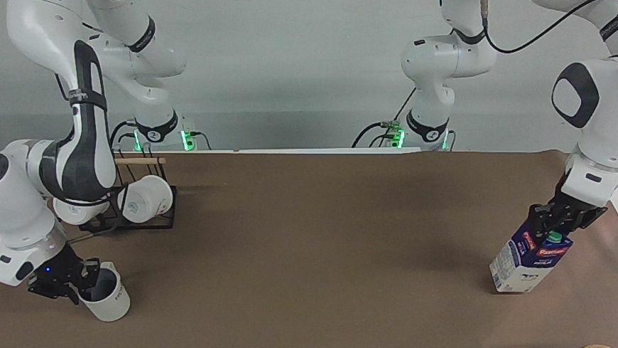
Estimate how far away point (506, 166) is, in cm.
122.8
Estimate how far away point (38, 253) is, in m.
0.71
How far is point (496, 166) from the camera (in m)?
1.23
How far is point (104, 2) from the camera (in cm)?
91.6
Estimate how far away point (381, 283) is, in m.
1.01
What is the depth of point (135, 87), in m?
1.16
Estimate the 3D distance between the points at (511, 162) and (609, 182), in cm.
61.3
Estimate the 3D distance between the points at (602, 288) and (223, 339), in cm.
87.5
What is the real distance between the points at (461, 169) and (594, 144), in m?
0.56
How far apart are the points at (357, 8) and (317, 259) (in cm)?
101.1
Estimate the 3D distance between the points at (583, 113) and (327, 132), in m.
1.40
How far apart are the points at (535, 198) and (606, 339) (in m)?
0.40
